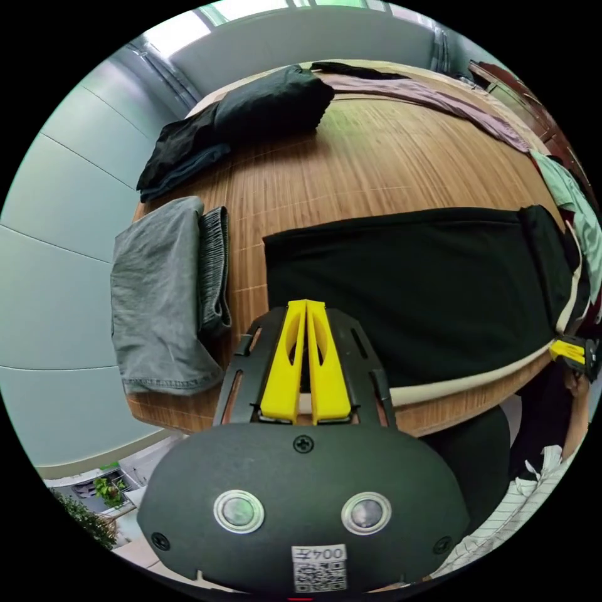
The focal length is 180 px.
The spot at [230, 207] closer than the spot at [161, 353]? (Y/N) -> N.
What is the distance between the camera and the spot at [175, 310] (inches)? -> 8.9 in, roughly.
Compute the norm of the vector from the spot at [161, 353] to the spot at [357, 241]. Report lengths in inches. -> Just about 15.1 in.
Can you tell how far the spot at [165, 259] is from the camera (inches)? -> Depth: 10.1 in.
Quick check: how far is the spot at [165, 259] from the spot at [395, 182] (inches)? -> Roughly 17.3 in in a straight line.
Estimate how far from the lens the spot at [395, 182] is. Report lengths in inches. -> Roughly 9.8 in from the viewpoint.
If I'm looking through this camera, how far away is the spot at [357, 241] (inches)? -> Its depth is about 9.7 in.
Distance of the spot at [230, 207] relative to the spot at [370, 167] (inches)? -> Somewhere around 11.4 in.
